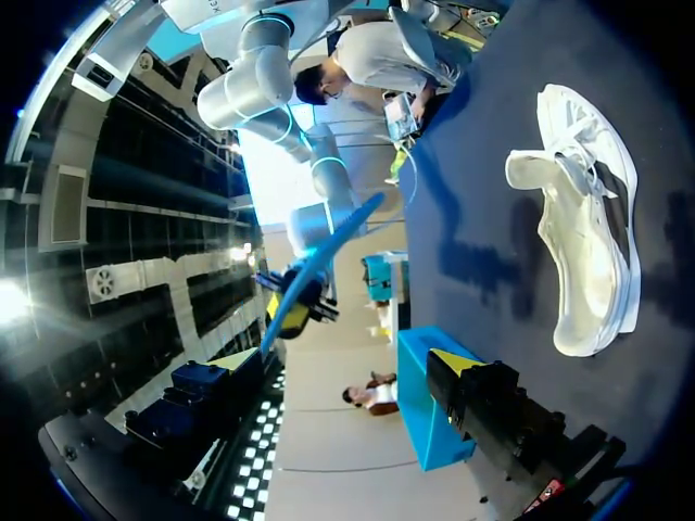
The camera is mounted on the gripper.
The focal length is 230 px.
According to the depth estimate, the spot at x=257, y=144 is 1.61 metres from the camera.
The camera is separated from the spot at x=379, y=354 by 2.67 metres.
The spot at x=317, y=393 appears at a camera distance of 2.31 metres.
